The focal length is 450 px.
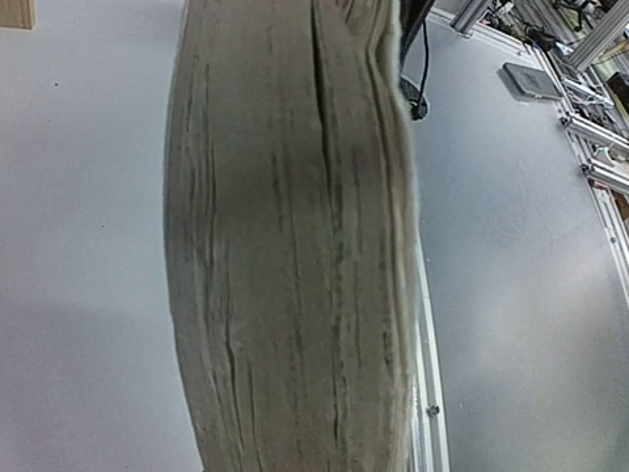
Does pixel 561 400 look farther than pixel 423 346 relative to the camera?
Yes

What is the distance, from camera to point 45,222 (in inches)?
14.46

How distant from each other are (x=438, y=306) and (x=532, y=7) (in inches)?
170.62

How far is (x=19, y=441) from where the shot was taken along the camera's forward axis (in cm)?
27.8

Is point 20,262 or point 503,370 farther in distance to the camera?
point 503,370

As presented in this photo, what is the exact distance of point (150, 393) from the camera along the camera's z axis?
33.9 cm

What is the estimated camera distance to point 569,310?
0.549 meters

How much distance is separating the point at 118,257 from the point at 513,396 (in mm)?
440

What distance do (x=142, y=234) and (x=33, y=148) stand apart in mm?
155

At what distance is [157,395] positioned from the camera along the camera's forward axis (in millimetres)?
341

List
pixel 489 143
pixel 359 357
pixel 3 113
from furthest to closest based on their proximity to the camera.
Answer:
pixel 489 143, pixel 3 113, pixel 359 357

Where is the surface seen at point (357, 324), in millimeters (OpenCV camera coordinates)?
(5, 11, 54)

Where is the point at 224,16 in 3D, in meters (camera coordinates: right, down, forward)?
(-0.012, -0.029, 0.054)

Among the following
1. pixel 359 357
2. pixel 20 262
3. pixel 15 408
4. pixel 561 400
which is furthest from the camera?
pixel 561 400

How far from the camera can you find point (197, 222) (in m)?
0.058

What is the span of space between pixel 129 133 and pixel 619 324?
28.92 inches

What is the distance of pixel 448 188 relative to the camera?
0.566m

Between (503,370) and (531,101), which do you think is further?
(531,101)

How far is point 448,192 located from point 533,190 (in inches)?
7.27

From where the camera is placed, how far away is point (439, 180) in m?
0.565

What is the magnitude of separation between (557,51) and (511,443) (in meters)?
3.858

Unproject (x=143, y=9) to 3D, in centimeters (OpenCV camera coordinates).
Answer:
(-24.0, -31.4, 53.8)

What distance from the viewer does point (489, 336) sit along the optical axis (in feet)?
1.566
